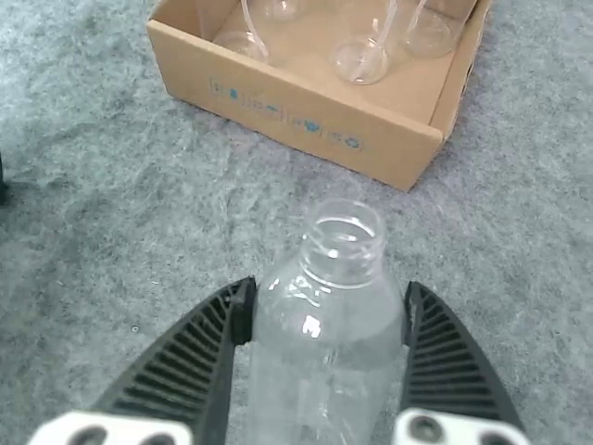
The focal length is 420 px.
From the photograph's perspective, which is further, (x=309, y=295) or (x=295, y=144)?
(x=295, y=144)

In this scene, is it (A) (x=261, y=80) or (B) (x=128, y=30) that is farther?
(B) (x=128, y=30)

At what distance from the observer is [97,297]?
0.664 feet

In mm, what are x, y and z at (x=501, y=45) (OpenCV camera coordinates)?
(136, -124, 293)

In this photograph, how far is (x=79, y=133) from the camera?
24.4cm

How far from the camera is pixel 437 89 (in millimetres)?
272

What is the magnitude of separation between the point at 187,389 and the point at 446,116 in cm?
18.4

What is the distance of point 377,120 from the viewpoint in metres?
0.195

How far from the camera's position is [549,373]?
0.204m

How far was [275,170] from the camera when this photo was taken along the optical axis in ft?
0.781

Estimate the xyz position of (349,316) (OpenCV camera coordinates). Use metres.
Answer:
(0.013, 0.029, 0.129)

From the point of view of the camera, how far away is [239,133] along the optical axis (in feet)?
0.809

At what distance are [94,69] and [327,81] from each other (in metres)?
0.148

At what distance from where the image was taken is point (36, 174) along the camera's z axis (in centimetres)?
22.9

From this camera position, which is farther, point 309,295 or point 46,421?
point 46,421

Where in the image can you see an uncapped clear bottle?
[329,324]

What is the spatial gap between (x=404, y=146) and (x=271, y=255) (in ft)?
0.284

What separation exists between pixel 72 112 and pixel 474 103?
0.248 meters
